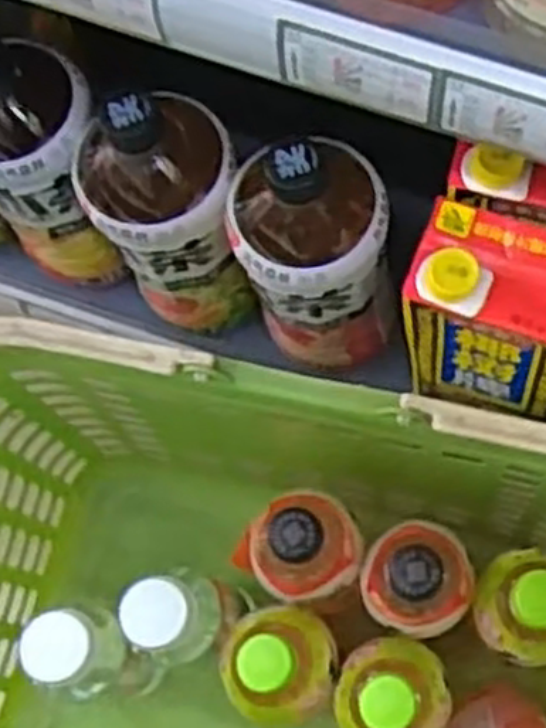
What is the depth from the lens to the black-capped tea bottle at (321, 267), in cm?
60.0
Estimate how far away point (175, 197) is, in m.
0.57
